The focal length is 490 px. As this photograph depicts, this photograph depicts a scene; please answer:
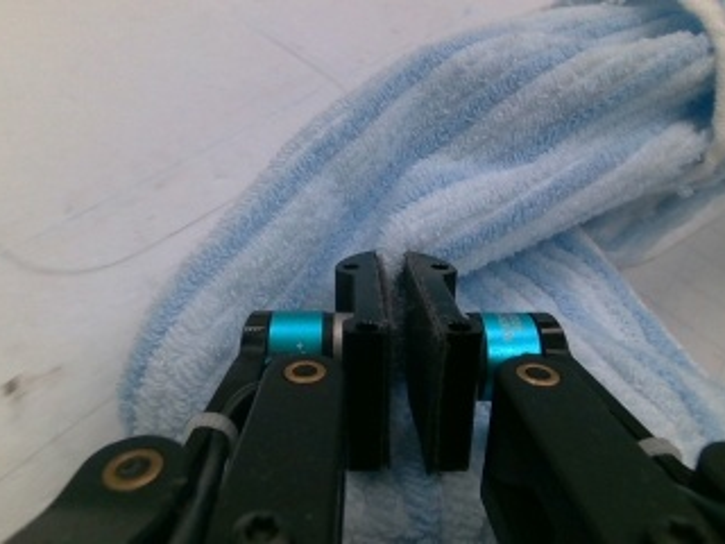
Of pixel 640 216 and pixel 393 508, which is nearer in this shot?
pixel 393 508

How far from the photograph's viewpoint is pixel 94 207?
0.15 m

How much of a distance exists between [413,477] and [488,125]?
105 mm

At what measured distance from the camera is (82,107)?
0.18 metres

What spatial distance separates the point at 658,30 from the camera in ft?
0.52

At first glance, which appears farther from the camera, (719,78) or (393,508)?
(719,78)

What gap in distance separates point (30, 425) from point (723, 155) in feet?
0.66

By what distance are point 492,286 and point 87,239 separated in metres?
0.12

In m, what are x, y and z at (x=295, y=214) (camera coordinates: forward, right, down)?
(0.142, -0.019, -0.017)

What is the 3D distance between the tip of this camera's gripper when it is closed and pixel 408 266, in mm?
10

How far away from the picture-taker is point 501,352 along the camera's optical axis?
8.5cm

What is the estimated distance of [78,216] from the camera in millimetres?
149

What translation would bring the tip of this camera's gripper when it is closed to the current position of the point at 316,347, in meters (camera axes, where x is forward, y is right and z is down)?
(-0.028, -0.013, 0.006)

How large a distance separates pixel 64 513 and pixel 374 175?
122 mm

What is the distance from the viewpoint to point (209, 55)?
8.45 inches

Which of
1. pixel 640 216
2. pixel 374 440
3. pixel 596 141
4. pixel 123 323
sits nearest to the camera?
pixel 374 440

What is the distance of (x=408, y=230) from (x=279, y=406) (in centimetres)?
8.0

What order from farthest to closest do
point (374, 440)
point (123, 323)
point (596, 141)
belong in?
point (596, 141)
point (123, 323)
point (374, 440)

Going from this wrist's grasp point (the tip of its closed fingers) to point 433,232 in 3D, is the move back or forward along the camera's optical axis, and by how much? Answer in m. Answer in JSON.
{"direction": "forward", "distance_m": 0.021}

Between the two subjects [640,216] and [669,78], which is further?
[640,216]

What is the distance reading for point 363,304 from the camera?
0.294ft

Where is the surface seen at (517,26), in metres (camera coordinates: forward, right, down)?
(0.165, 0.052, -0.082)

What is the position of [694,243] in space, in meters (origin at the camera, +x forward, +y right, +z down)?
(0.198, 0.130, -0.011)

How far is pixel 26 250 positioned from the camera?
0.452 ft

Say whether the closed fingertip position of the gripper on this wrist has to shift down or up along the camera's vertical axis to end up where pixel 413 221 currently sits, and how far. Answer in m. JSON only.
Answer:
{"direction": "up", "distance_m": 0.022}

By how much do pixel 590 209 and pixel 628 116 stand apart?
0.03 m

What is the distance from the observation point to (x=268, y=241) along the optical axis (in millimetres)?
135
